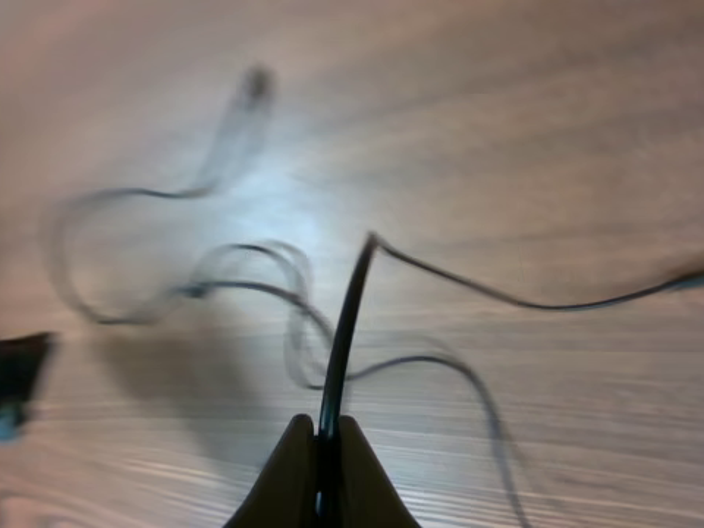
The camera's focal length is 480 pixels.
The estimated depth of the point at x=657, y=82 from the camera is 27.2cm.
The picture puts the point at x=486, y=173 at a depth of 31.7cm.
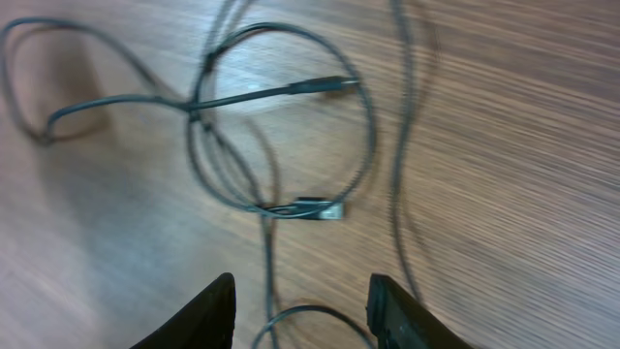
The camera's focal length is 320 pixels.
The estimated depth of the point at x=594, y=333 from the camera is 16.4cm.
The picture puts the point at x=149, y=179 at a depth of 24.7cm.
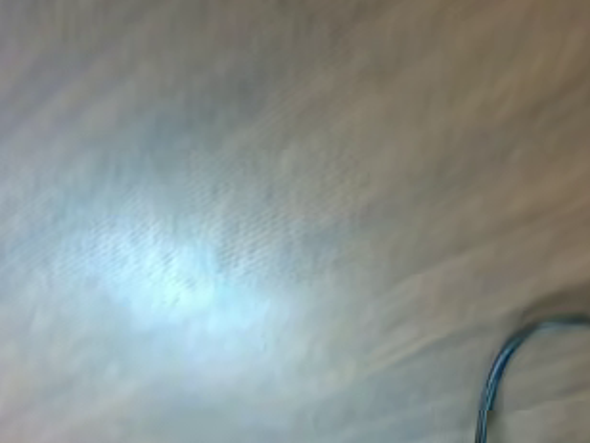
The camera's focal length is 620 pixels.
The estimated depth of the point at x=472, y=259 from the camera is 18.4cm.
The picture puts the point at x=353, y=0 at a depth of 18.6cm.
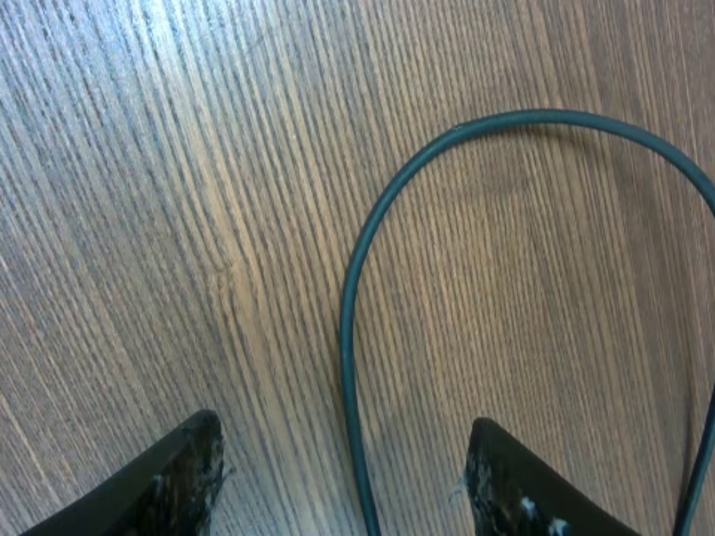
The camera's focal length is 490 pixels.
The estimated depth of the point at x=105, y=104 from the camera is 11.8cm.
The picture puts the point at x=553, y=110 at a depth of 14.9cm.
